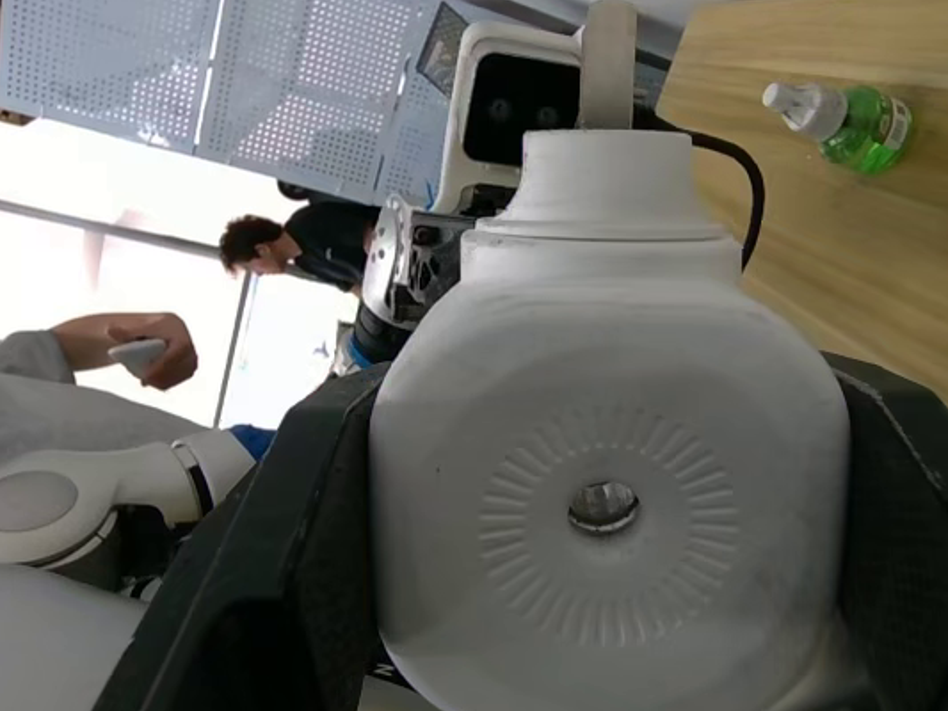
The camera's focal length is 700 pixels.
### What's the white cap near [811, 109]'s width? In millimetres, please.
26 mm.

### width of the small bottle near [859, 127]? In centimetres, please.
3.6 cm.

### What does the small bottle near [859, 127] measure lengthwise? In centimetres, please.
8.0 cm.

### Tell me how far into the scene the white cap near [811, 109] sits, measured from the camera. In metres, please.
0.368 m.

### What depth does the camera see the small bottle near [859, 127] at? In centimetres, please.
36.9 cm.

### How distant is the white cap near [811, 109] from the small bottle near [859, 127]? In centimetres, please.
2.8 cm.

